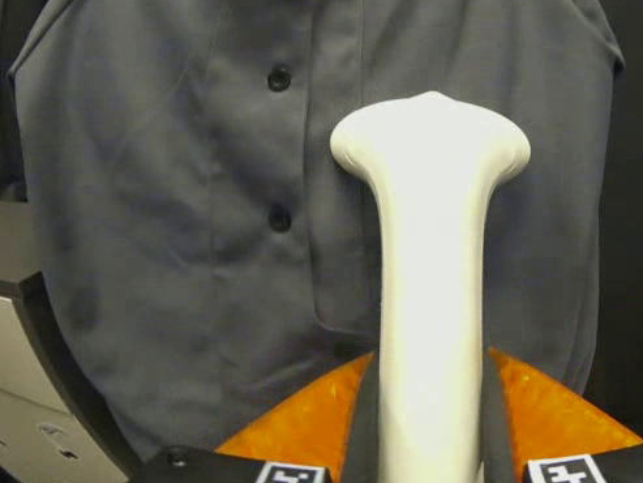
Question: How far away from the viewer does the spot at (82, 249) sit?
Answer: 10.8 inches

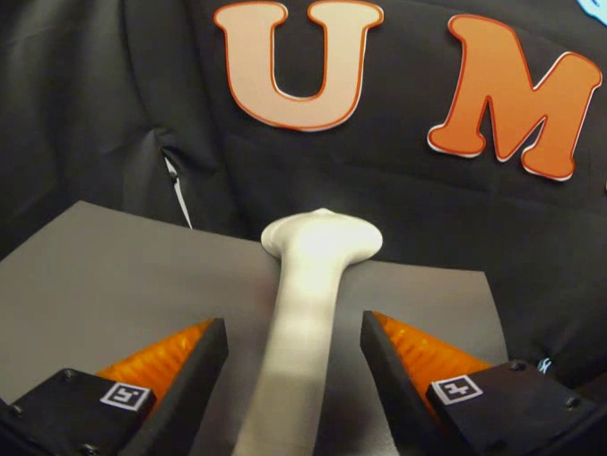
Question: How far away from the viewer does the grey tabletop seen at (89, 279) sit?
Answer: 7.8 inches

